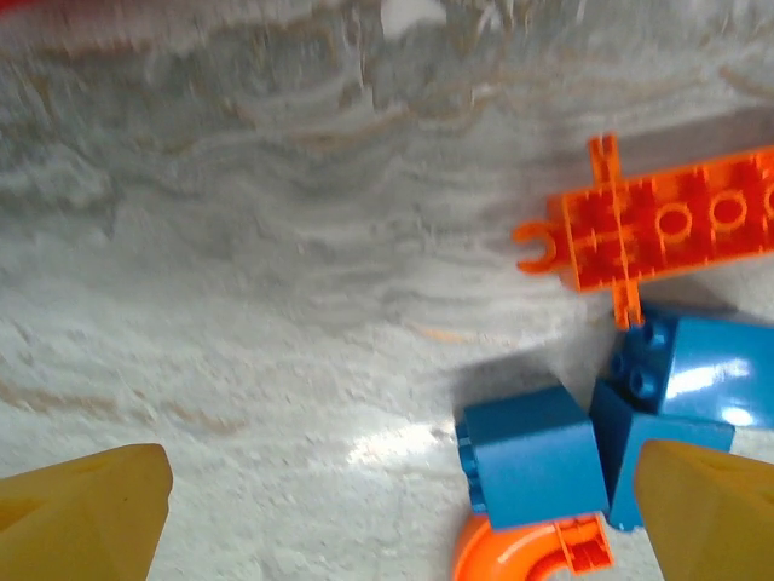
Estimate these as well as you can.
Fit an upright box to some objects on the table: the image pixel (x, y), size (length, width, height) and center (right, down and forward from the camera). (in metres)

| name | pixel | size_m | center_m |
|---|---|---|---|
| blue toy block | [529, 458] | [0.041, 0.035, 0.033] | [0.047, 0.055, 0.163] |

